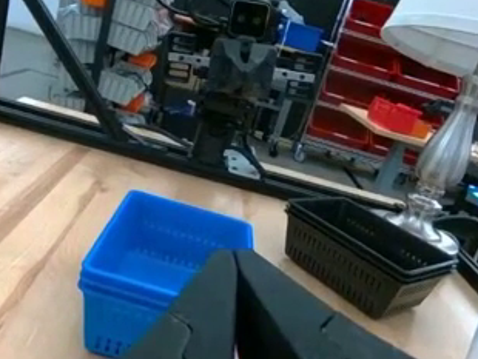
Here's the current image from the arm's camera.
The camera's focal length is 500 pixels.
Q1. Measured horizontally, which side edge of the photo is a longer distance from the black basket at column 363, row 256: right or left?
A1. left

Q2. To move the blue basket at column 161, row 236 closer to the middle of the picture, which way would it have to go, left or right?
A2. right

